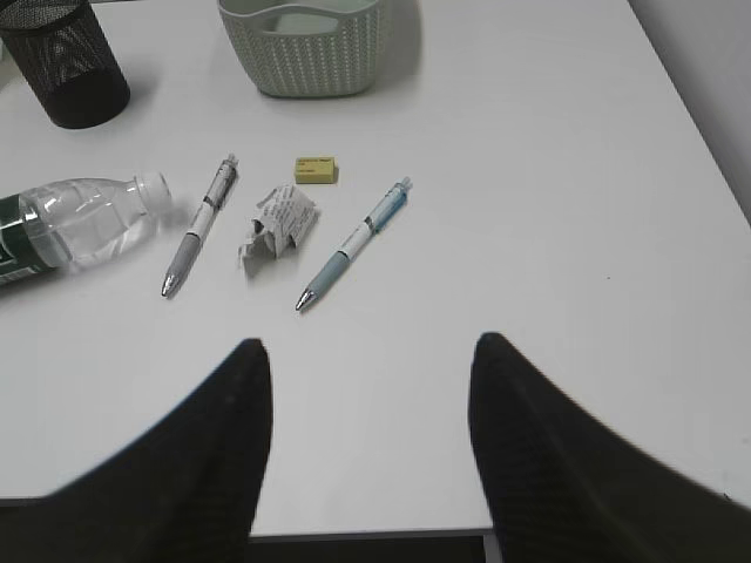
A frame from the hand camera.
Looking at the gripper, is the basket at (x=300, y=49) off to its left or its right? Tell me briefly.
To center on the basket at (x=300, y=49), the arm must translate left.
Give me the fingertip distance to the eraser at (x=319, y=169). Tell me briefly.
From the fingertips, the distance to the eraser at (x=319, y=169) comes to 36.4 centimeters.
Find the distance between the grey pen at (x=215, y=198) and the camera. Tell me briefly.
In camera coordinates, the grey pen at (x=215, y=198) has a depth of 45.9 centimeters.
need to line the fingers up with the grey pen at (x=215, y=198), which way, left or right? Tell me briefly.
Relative to the gripper, the grey pen at (x=215, y=198) is on the left.
